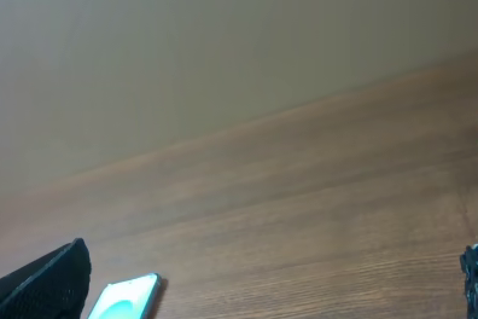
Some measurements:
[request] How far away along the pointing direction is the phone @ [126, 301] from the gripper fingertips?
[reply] approximately 7.6 in
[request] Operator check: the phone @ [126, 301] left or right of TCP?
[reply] left
